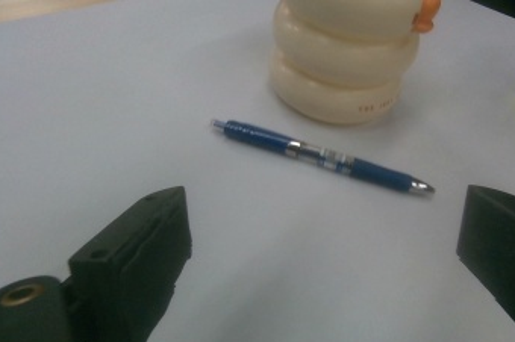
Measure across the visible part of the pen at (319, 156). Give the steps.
Physical span: about 15.1 cm
Edge pixels: (212, 122), (434, 193)
Apparent span = sqrt((434 - 212)^2 + (193 - 122)^2) = 233 px
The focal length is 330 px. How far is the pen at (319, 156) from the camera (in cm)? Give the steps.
Distance from the camera = focal length * physical span / apparent span = 330 * 15.1 / 233 = 21.4 cm
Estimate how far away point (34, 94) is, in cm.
22.0
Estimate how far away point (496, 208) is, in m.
0.080
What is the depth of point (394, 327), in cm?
15.4
